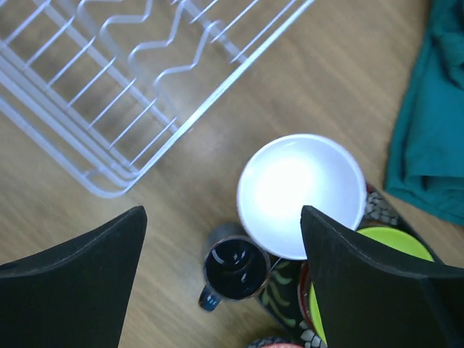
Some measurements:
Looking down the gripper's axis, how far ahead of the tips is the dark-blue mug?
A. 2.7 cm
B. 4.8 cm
B. 4.8 cm
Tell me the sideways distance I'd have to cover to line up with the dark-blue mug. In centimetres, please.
0.9 cm right
